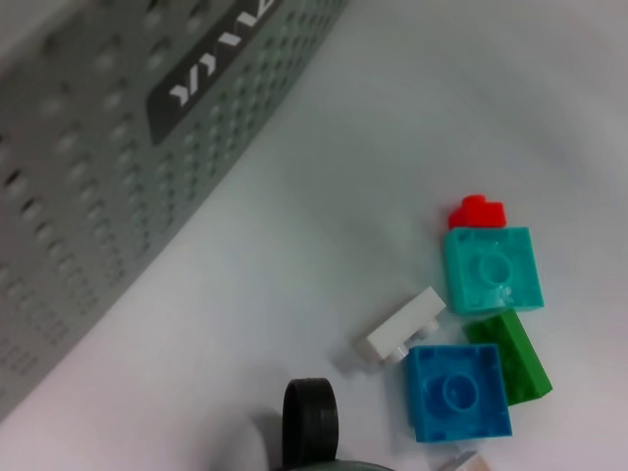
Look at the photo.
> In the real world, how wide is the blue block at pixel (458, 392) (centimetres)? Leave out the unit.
3.4
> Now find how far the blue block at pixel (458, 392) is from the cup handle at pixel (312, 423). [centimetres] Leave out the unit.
7.0
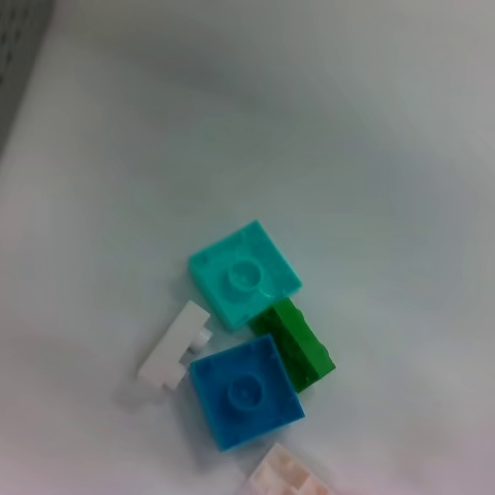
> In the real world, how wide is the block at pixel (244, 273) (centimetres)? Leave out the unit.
3.4
